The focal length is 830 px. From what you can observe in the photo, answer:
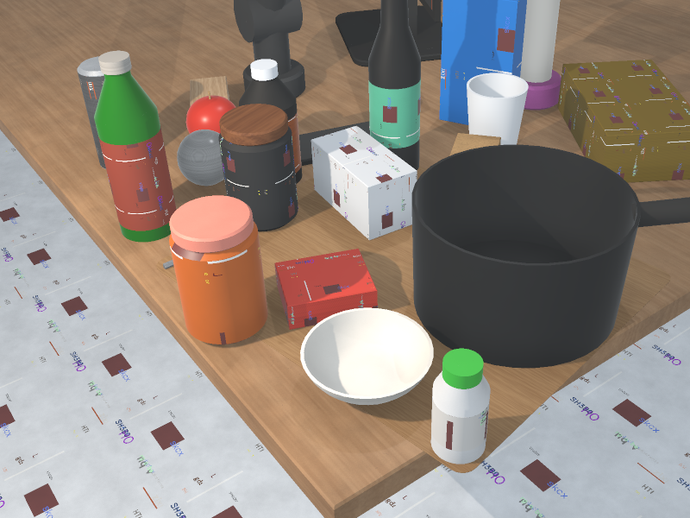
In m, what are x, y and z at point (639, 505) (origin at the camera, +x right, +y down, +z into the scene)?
(0.471, 0.394, 1.330)

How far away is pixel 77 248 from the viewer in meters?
1.974

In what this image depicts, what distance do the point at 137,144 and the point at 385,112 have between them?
28.5 centimetres

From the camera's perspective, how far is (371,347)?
75.3cm

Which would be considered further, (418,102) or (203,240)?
(418,102)

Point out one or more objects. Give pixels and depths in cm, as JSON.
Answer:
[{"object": "jar", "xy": [218, 269], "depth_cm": 71.5}, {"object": "box", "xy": [323, 287], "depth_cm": 78.9}, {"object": "pot", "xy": [525, 227], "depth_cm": 87.0}]

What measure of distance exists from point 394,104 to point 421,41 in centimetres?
41.7

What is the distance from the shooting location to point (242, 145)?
857 mm

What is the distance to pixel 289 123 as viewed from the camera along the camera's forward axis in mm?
950

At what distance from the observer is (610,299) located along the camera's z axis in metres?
0.719

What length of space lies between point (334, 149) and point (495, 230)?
19.9cm

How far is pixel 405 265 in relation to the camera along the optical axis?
2.824 ft

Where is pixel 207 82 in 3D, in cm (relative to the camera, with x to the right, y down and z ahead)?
(-19.3, -24.8, 116.7)

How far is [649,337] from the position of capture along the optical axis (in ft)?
5.403

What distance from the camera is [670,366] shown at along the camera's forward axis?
62.16 inches

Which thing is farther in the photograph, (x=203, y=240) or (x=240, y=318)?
(x=240, y=318)

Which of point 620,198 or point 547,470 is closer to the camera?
point 620,198

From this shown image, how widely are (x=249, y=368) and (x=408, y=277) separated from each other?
19.6 centimetres
